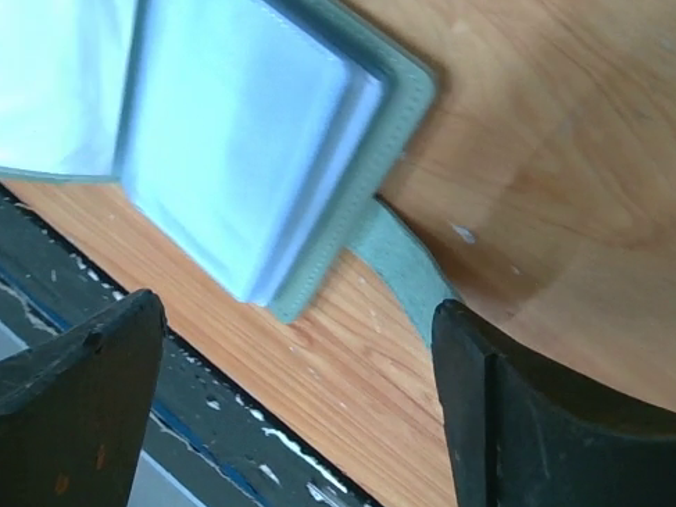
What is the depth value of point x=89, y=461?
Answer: ~10.2 centimeters
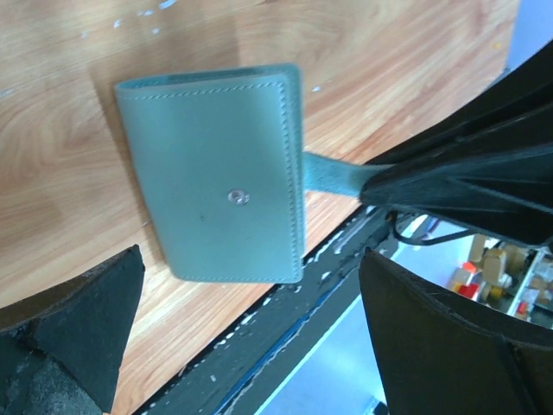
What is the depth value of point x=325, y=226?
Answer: ~33.8 centimeters
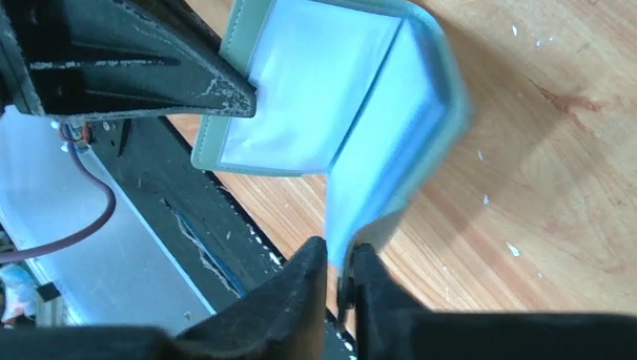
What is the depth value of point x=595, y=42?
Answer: ~15.4 centimeters
